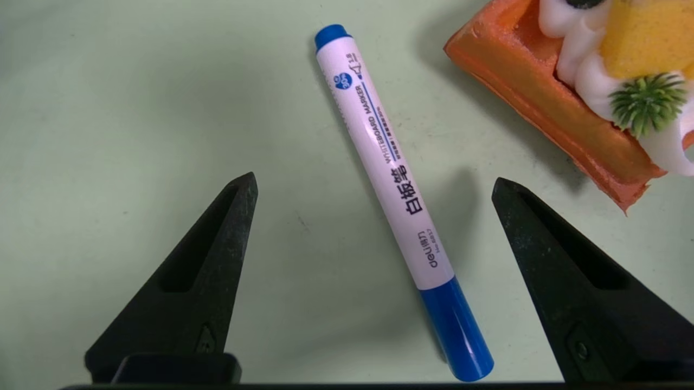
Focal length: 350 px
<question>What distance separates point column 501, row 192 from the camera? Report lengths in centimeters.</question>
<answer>12.1 cm</answer>
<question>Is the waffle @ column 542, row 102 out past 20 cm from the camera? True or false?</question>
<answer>False</answer>
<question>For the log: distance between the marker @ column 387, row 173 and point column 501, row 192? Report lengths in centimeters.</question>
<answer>4.0 cm</answer>
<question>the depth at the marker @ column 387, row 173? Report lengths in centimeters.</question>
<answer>12.9 cm</answer>
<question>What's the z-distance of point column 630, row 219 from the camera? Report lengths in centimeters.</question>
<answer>13.7 cm</answer>
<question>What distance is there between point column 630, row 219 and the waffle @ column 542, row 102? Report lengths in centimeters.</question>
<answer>6.7 cm</answer>
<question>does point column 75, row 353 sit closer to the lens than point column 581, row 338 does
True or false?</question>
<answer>False</answer>
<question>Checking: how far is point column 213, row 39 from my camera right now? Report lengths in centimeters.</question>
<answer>15.0 cm</answer>
